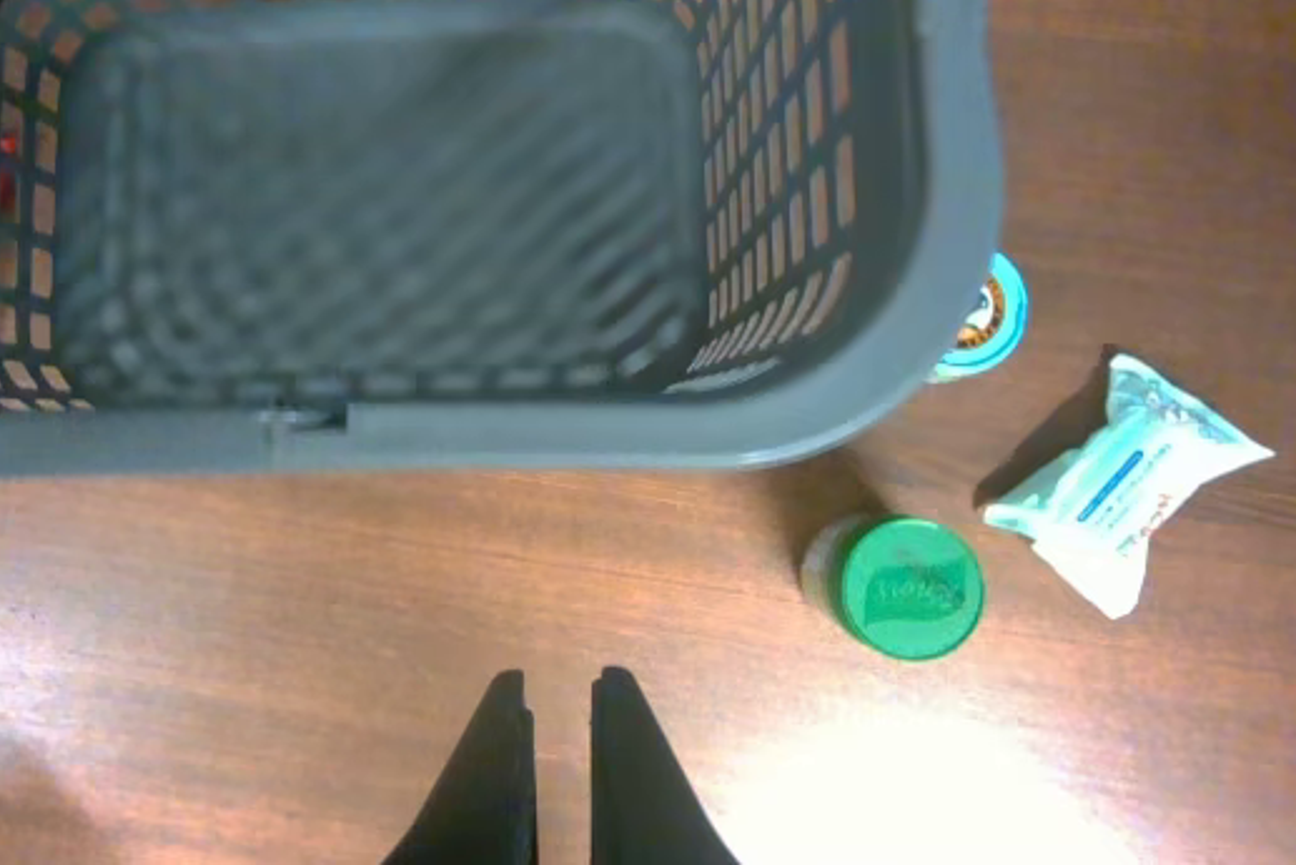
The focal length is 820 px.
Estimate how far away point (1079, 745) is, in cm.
44.1
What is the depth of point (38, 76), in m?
0.447
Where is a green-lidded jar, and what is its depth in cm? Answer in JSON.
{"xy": [891, 575], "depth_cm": 37.3}
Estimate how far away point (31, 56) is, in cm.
43.9
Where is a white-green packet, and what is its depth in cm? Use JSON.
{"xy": [1091, 505], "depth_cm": 42.2}
